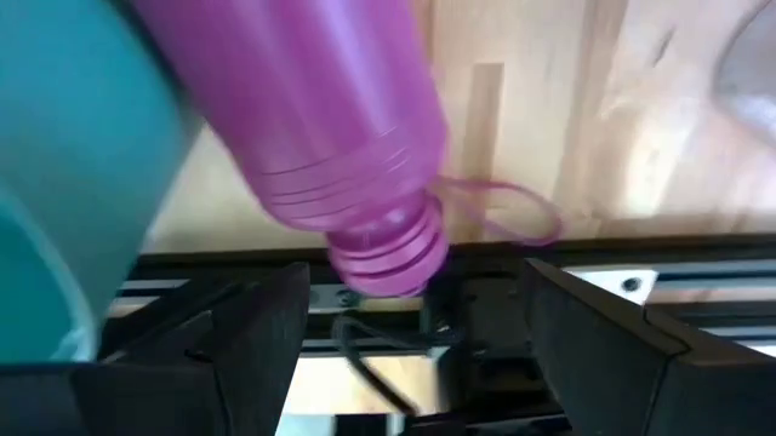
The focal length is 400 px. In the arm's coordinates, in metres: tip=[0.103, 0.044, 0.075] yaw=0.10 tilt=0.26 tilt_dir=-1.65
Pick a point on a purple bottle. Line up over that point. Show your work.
Purple bottle: pixel (303, 70)
Spot straight below the gripper: (420, 198)
Offset right in the image ≈ -0.033 m
Offset up in the image ≈ 0.049 m
Image right, in the arm's axes = (cos(yaw), sin(yaw)) = (cos(0.10), sin(0.10)) = (0.995, 0.100)
Image up, in the arm's axes = (-sin(yaw), cos(yaw)) = (-0.100, 0.995)
Move = offset right × image right + offset up × image up = -0.033 × (0.995, 0.100) + 0.049 × (-0.100, 0.995) = (-0.038, 0.045) m
Goal = tip + move = (0.103, 0.044) + (-0.038, 0.045) = (0.065, 0.089) m
Length of the move = √((-0.038)² + 0.045²) = 0.059 m
Already lined up (within 0.02 m)? 0.059 ≥ 0.02, so no
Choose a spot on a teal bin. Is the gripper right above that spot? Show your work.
Teal bin: pixel (95, 131)
Spot straight below the gripper: (420, 198)
Offset right in the image ≈ -0.080 m
Offset up in the image ≈ 0.040 m
Image right, in the arm's axes = (cos(yaw), sin(yaw)) = (cos(0.10), sin(0.10)) = (0.995, 0.100)
Image up, in the arm's axes = (-sin(yaw), cos(yaw)) = (-0.100, 0.995)
Move = offset right × image right + offset up × image up = -0.080 × (0.995, 0.100) + 0.040 × (-0.100, 0.995) = (-0.084, 0.032) m
Goal = tip + move = (0.103, 0.044) + (-0.084, 0.032) = (0.019, 0.076) m
Length of the move = √((-0.084)² + 0.032²) = 0.090 m
Lined up (within 0.02 m)? 0.090 ≥ 0.02, so no
